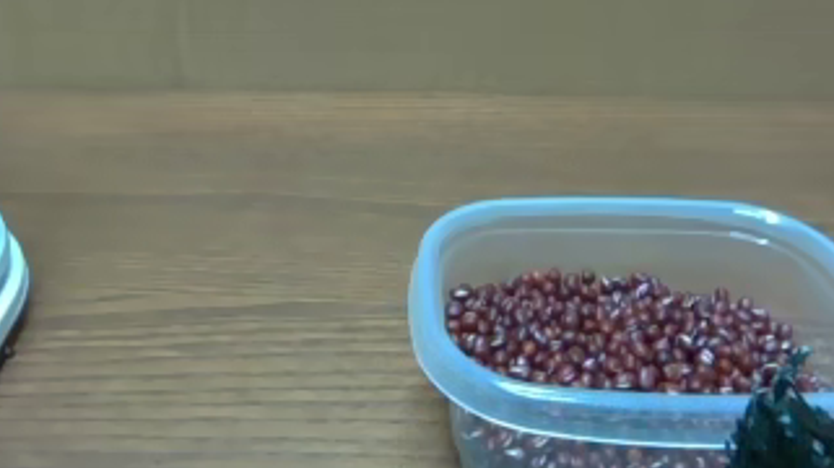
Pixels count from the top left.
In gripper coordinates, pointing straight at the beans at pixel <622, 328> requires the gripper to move down.
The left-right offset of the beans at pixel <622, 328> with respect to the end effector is 10.8 centimeters to the right.
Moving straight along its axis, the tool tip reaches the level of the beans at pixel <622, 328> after 18.1 centimeters.
